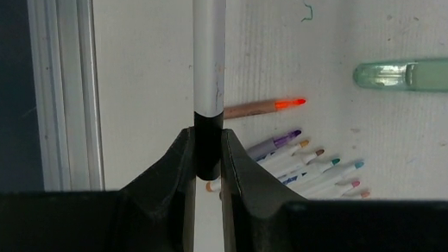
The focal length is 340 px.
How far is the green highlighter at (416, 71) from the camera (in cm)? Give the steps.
True size ≈ 2.4 cm
Edges: (416, 59), (416, 91)
Size in pixels = 91 - 59 = 32 px
Depth = focal length * true size / size in pixels = 340 * 2.4 / 32 = 25.5 cm
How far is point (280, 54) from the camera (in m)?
0.302
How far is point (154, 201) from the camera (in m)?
0.071
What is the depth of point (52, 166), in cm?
41.6
